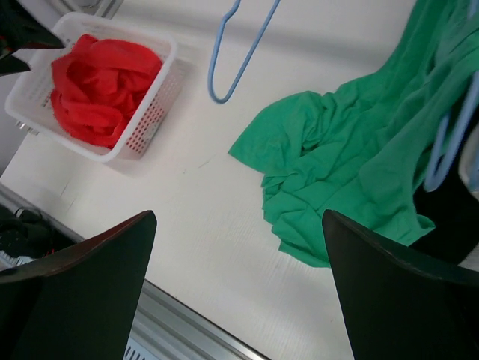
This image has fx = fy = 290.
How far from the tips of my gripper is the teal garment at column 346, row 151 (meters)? 0.342
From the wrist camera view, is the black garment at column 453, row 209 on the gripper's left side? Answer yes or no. no
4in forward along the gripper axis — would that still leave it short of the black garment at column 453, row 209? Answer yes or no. yes
